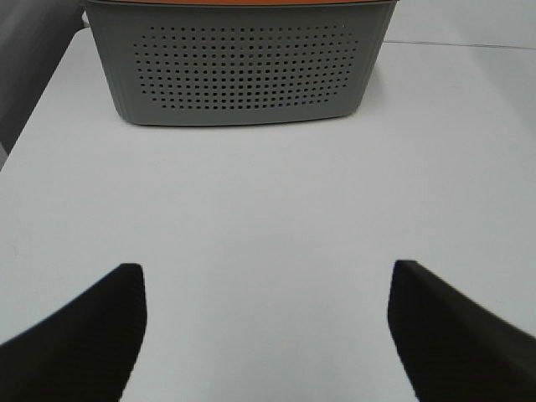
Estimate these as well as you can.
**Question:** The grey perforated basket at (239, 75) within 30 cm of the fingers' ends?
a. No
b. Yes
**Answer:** a.

